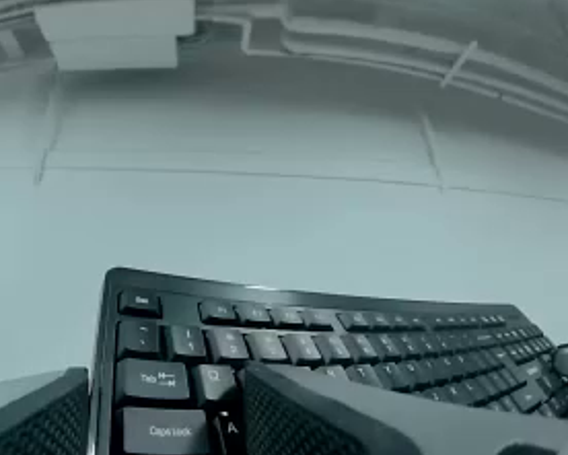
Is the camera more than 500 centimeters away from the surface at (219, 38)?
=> No.
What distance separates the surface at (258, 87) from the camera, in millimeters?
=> 2078 millimeters.
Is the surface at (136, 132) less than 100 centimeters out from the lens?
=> No.
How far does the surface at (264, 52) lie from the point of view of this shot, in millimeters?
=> 1706 millimeters.
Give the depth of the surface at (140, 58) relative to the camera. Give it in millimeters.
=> 1631 millimeters.
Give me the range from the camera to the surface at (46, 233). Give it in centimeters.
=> 134.6 centimeters.
